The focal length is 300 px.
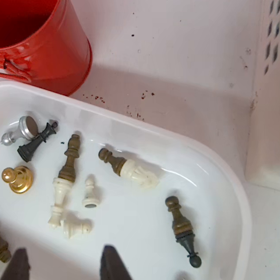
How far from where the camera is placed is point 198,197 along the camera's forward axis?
286 mm

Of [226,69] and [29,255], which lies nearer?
[29,255]

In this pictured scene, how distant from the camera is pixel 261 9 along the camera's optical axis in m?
0.33

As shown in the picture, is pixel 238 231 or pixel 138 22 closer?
pixel 238 231

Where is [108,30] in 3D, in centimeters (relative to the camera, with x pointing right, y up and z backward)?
(-3.7, 11.8, -33.3)

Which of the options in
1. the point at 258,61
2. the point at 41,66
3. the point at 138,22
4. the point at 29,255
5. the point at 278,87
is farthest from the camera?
the point at 138,22

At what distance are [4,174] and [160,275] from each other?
15.9 cm

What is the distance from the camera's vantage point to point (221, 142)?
0.30 m

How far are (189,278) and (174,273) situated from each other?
0.038 feet

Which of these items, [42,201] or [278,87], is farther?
[42,201]

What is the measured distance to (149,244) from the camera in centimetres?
28.3

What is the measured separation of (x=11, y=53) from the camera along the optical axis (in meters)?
0.22

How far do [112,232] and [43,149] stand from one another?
0.333ft

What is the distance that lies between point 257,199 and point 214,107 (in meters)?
0.08

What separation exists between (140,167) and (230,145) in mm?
82

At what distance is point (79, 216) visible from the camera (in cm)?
29.1

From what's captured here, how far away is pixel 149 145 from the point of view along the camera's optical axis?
0.877 ft

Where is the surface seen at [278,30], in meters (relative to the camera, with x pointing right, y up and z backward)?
(0.107, 0.084, -0.263)

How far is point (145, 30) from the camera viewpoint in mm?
330

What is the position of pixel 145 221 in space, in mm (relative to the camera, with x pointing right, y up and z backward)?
(1, -66, -287)

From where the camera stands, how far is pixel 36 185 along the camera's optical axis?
0.30 m

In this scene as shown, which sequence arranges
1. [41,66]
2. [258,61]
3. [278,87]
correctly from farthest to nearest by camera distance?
[258,61], [41,66], [278,87]

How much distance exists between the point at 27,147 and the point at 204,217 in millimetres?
174
